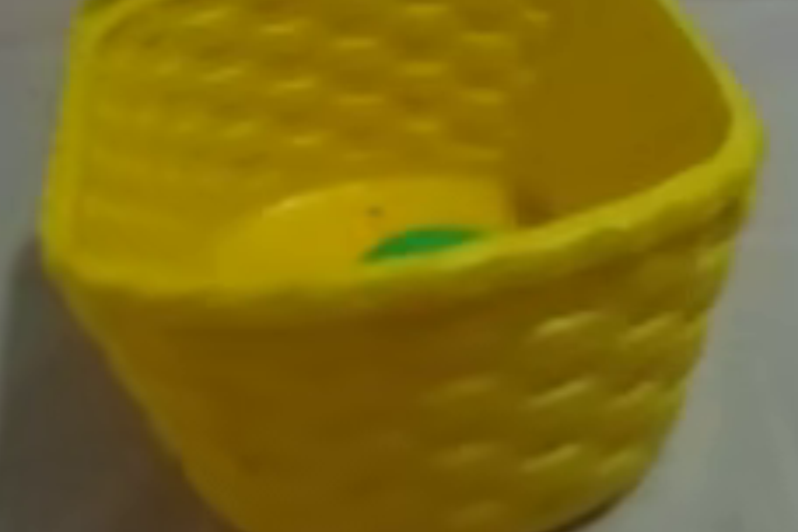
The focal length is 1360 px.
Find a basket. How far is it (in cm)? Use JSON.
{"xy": [407, 320], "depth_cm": 31.2}
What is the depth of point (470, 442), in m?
0.348
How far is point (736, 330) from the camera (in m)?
0.462
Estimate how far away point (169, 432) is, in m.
0.359
